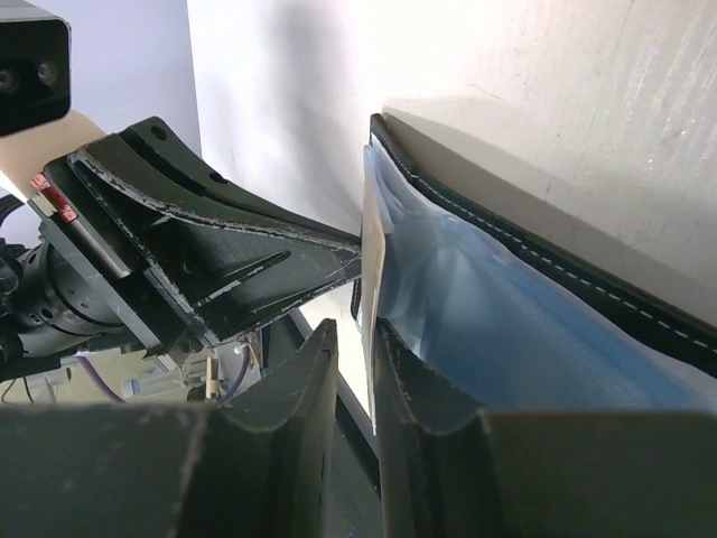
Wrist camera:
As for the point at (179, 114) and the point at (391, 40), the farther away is the point at (179, 114).
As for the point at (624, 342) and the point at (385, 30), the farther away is the point at (385, 30).
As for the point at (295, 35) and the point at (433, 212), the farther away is the point at (295, 35).
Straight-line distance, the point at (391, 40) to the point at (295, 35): 4 inches.
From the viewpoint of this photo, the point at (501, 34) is 5 inches away.
